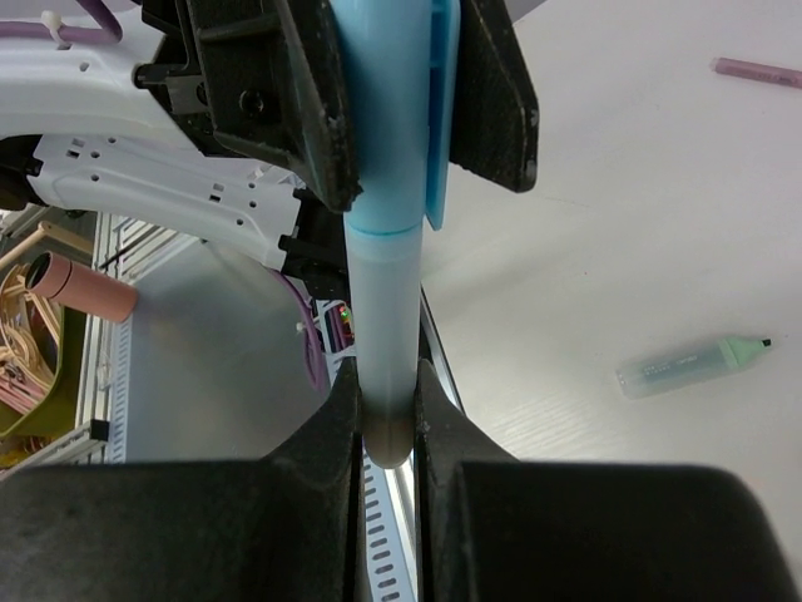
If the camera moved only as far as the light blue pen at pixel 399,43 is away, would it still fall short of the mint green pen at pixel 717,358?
yes
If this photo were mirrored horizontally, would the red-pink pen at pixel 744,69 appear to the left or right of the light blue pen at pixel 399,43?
left
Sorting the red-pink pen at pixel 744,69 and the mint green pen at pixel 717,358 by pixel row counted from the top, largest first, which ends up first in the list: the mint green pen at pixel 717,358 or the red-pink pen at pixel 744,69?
the mint green pen
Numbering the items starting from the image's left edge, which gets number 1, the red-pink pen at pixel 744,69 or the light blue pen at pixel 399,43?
the light blue pen
